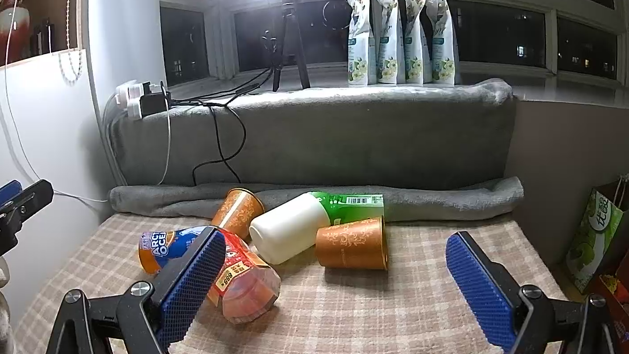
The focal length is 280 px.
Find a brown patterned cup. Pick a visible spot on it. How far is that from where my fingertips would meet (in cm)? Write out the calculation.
Where the fingertips would meet: at (336, 230), depth ≈ 12.9 cm
Brown patterned cup: at (355, 246), depth ≈ 31.0 cm
Forward = object depth - fingertip depth = 31.0 - 12.9 = 18.1 cm
Right of the fingertips ≈ 2.4 cm
Down from the fingertips ≈ 7.1 cm
Distance = √(forward² + right² + down²) = √(18.1² + 2.4² + 7.1²) = 19.6 cm
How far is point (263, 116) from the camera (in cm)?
43.5
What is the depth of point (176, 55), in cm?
87.6
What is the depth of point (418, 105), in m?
0.405
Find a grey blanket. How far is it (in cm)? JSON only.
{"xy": [488, 199], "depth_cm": 38.0}
